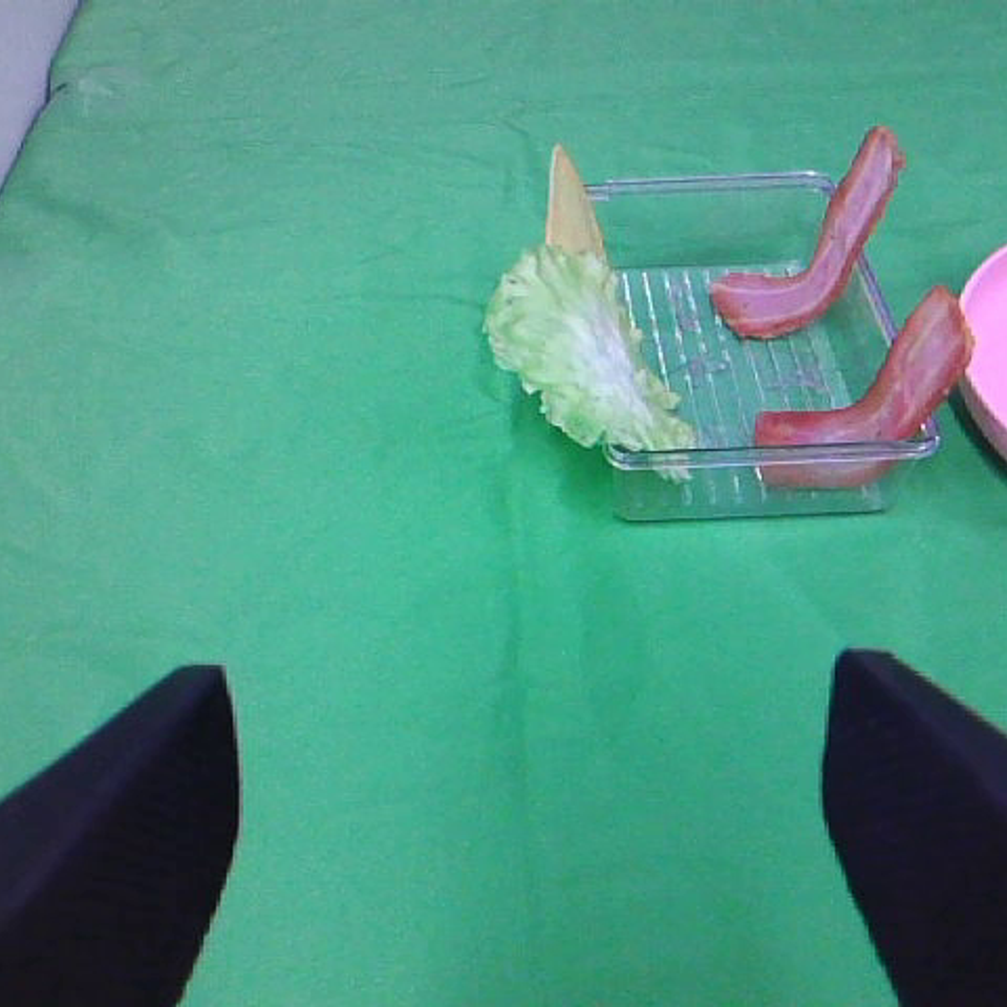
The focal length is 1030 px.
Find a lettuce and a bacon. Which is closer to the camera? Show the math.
Lettuce: pixel (559, 326), depth ≈ 43.6 cm
Bacon: pixel (760, 305), depth ≈ 53.1 cm
Compare the depths: 43.6 < 53.1
Answer: lettuce
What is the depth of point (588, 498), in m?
0.457
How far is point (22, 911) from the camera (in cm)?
7.2
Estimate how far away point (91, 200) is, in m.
0.610
